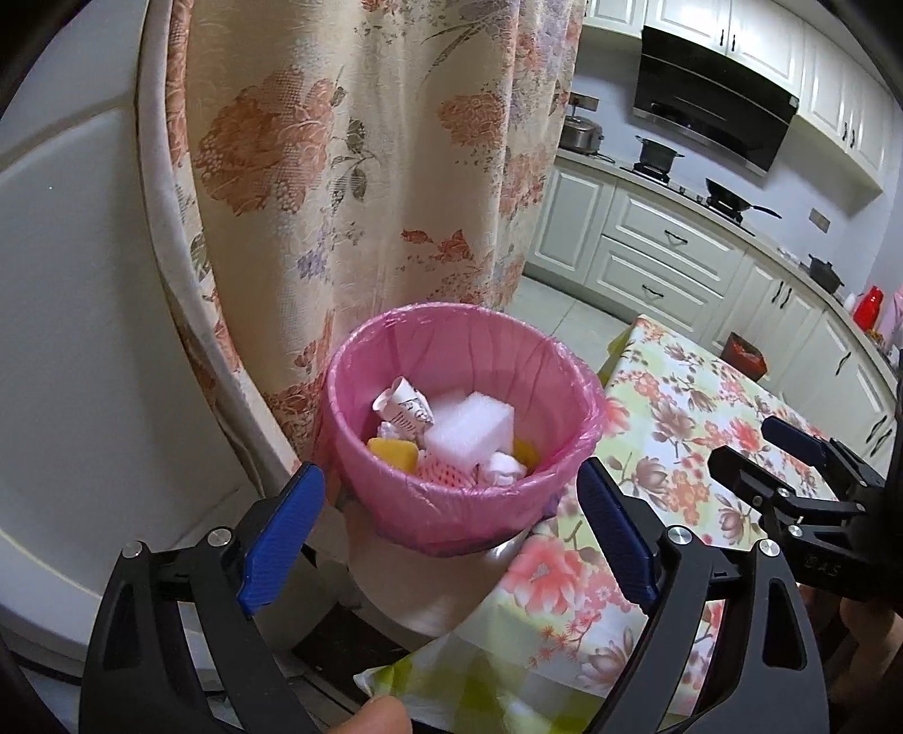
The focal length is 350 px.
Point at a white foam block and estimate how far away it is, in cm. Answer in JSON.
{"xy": [478, 429], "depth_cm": 32.6}
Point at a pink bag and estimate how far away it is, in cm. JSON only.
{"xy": [443, 348], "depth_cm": 41.8}
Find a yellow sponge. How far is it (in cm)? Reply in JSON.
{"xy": [399, 454], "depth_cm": 34.0}
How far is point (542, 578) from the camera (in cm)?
25.0
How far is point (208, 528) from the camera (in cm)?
23.3
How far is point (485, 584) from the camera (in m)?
0.330
